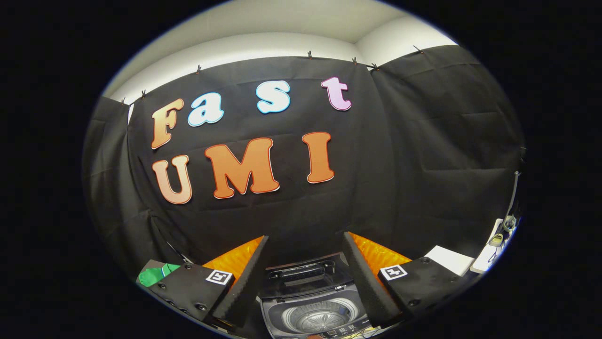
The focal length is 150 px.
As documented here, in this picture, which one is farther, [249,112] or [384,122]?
[384,122]

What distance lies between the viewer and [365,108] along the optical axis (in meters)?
0.95

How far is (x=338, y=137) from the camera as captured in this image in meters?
0.89

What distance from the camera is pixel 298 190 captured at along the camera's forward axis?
2.732ft

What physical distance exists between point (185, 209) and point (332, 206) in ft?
2.99

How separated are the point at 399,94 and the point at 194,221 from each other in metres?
1.75

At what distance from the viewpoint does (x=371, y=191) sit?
95.5 centimetres

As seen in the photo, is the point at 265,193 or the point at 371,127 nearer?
the point at 265,193

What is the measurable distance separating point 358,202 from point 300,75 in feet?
3.47

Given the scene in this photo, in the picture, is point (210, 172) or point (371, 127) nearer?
point (210, 172)

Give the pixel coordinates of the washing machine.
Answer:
(312, 306)

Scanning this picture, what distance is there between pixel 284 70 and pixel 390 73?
35.02 inches

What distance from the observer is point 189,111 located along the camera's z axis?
0.62 meters

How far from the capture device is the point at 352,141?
0.92 meters

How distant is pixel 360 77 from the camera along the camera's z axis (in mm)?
944

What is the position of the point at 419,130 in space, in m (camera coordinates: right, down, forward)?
(0.791, -0.333, 0.786)

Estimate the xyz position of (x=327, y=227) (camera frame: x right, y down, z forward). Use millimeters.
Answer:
(141, 397, 896)

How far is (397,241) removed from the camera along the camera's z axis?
3.081 feet
